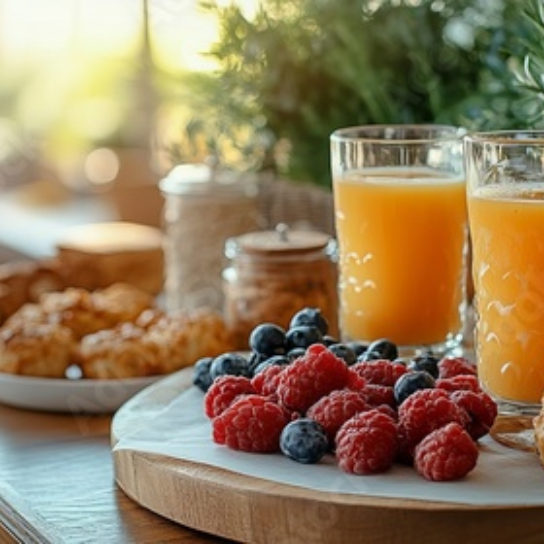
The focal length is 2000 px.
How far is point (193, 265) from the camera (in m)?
1.533
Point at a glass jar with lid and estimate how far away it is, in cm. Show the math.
Pixel: (203, 230)
Edges: (183, 307), (218, 171)
Apparent span = √((218 - 183)² + (307 - 171)²) = 140 px
Actual span ≈ 10.7 cm
Depth = focal length · actual span / apparent span = 2000 · 10.7 / 140 = 152.9 cm
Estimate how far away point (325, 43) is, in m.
1.574
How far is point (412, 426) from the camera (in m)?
1.069
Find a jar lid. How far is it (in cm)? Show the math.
Pixel: (208, 181)
Edges: (162, 179), (257, 185)
Apparent span = √((257 - 162)² + (185 - 179)²) = 95 px
Actual span ≈ 7.3 cm
Depth = focal length · actual span / apparent span = 2000 · 7.3 / 95 = 153.7 cm
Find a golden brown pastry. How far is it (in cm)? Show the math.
Pixel: (154, 344)
Edges: (76, 360), (228, 329)
Apparent span = √((228 - 76)² + (360 - 329)²) = 155 px
Actual span ≈ 10.5 cm
Depth = focal length · actual span / apparent span = 2000 · 10.5 / 155 = 135.5 cm
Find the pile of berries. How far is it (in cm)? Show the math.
Pixel: (344, 403)
Edges: (193, 379), (492, 422)
Apparent span = √((492 - 193)² + (422 - 379)²) = 302 px
Actual span ≈ 16.7 cm
Depth = focal length · actual span / apparent span = 2000 · 16.7 / 302 = 110.6 cm
